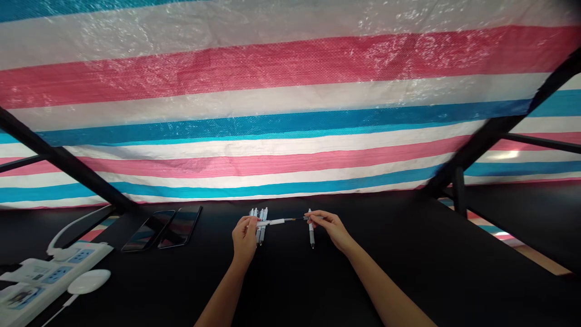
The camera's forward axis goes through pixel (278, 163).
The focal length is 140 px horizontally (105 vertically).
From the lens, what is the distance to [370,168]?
16.13 inches

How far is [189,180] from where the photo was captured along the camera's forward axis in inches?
15.87

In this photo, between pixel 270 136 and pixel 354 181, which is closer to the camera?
pixel 270 136

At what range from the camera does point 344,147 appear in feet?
1.15

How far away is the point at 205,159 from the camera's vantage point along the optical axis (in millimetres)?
374

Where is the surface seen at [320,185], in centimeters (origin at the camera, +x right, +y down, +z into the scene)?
(13.1, 9.0, 45.0)

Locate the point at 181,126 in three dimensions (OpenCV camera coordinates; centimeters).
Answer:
(-20.6, -10.5, 30.2)

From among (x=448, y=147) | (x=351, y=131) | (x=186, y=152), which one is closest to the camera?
(x=351, y=131)

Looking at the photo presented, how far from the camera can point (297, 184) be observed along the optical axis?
1.438 ft

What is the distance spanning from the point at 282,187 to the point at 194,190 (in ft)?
0.92

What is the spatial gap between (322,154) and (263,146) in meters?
0.15

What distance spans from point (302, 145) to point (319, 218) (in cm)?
23.4

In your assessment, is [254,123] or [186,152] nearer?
[254,123]

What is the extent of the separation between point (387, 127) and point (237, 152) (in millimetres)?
356

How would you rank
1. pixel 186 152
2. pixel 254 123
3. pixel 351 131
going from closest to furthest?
pixel 254 123 → pixel 351 131 → pixel 186 152

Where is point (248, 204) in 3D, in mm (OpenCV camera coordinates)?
(-112, 197, 530)

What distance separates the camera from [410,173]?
47.7 centimetres

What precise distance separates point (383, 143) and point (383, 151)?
3.1cm

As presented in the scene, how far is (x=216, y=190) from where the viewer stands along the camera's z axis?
0.45 meters

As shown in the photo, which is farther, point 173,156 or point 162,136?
point 173,156

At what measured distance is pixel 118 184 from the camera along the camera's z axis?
1.616ft

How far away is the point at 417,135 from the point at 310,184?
0.31 meters

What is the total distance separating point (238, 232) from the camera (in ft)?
1.05
